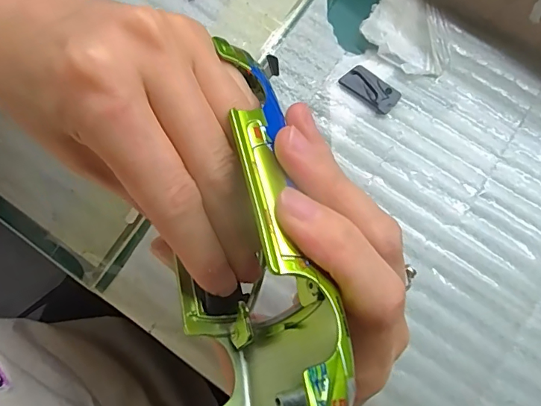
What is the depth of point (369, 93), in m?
0.258
